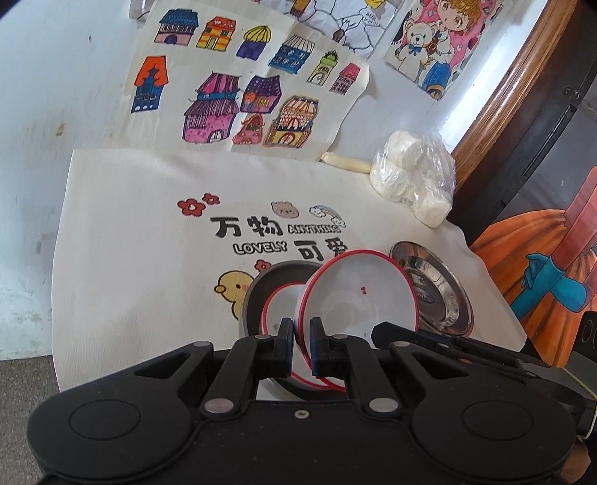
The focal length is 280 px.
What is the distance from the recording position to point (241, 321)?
0.175 metres

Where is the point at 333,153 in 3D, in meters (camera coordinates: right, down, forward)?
(0.068, -0.175, 0.528)

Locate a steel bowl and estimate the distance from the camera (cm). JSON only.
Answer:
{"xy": [257, 295], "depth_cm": 19.2}

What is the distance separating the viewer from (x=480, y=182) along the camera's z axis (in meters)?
0.691

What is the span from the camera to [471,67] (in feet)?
1.634

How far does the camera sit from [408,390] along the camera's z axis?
0.070 m

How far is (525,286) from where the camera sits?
65.5 cm

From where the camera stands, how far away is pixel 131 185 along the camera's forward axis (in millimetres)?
275

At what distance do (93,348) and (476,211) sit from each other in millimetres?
986

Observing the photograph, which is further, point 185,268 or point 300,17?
point 300,17

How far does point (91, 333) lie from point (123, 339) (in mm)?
26

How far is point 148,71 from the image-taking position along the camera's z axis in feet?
0.852

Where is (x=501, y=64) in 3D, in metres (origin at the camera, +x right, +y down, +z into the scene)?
(0.515, -0.467, 0.464)

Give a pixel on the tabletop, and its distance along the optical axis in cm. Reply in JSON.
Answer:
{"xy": [122, 269], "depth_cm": 20.7}

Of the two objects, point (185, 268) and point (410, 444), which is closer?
point (410, 444)

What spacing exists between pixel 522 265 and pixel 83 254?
1.006 m

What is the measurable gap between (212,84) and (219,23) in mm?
89

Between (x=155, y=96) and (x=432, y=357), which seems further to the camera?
(x=155, y=96)

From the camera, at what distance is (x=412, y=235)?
1.624ft
